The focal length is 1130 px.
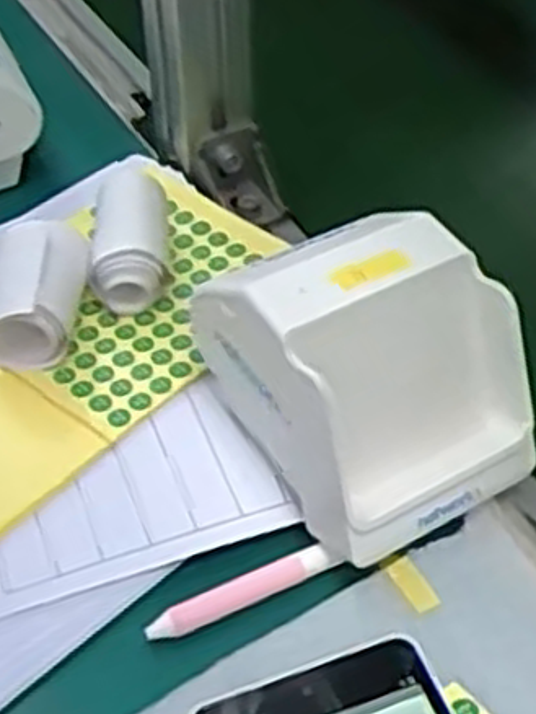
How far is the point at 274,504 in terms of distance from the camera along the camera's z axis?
1.491ft

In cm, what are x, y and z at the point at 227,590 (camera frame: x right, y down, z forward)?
(-1.5, 8.7, 42.8)

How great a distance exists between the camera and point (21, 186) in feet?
1.994

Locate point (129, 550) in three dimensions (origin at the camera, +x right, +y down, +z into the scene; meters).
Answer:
(-0.053, 0.074, 0.437)

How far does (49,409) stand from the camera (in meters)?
0.480

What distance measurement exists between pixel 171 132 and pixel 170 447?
0.679ft

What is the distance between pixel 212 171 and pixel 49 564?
0.810ft

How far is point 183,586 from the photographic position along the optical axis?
433 mm

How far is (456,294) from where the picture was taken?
0.423 metres

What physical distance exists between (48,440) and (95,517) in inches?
1.74

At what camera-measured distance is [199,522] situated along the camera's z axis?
44.7cm

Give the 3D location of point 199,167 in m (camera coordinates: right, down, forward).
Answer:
(-0.036, -0.100, 0.590)

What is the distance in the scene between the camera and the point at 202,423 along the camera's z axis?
0.481 meters

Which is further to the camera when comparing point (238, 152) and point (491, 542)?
point (238, 152)

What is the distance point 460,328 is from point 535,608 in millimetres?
108

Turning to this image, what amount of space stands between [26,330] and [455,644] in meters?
0.220

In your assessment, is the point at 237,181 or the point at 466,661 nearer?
the point at 466,661

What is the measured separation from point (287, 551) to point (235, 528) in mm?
22

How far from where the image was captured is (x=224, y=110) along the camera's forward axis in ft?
1.972

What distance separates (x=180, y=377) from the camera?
1.622ft
